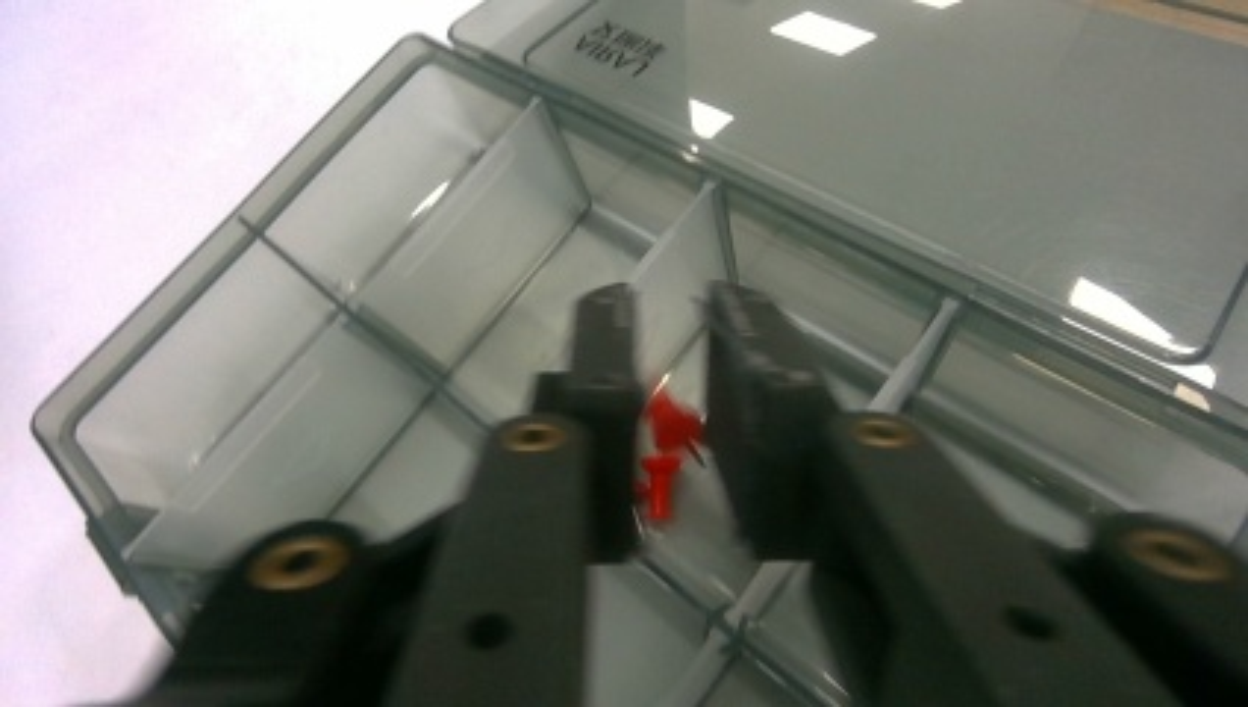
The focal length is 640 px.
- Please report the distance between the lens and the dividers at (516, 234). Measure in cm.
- 16.0 cm
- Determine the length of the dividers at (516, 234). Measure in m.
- 0.058 m
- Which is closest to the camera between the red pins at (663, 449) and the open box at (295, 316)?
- the red pins
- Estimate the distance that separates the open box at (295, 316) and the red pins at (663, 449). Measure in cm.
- 11.2 cm
